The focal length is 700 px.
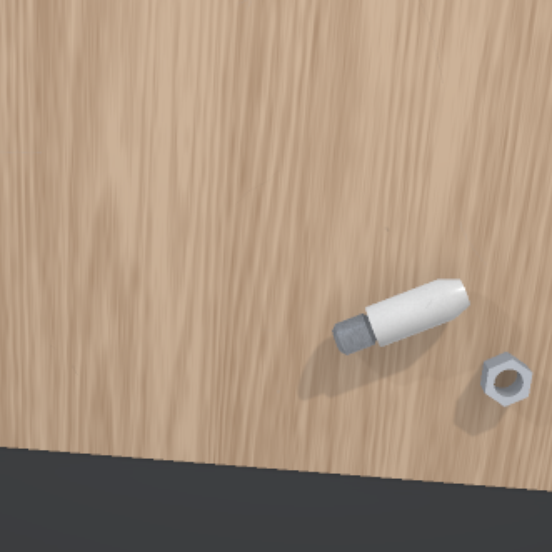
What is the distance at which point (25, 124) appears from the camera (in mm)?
245

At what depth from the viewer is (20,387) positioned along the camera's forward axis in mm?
268

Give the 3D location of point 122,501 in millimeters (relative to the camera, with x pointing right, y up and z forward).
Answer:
(-60, -88, 277)

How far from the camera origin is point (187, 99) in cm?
23.9

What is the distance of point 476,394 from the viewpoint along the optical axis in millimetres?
255

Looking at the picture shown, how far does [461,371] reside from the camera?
25.4 centimetres

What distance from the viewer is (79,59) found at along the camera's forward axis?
23.8 centimetres

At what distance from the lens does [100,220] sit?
0.822 feet

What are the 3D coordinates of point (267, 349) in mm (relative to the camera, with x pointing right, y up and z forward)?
(-3, -27, 257)

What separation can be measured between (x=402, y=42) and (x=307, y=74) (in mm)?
33

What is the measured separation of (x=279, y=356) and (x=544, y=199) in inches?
4.34

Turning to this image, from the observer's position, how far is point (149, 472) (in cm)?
27.3
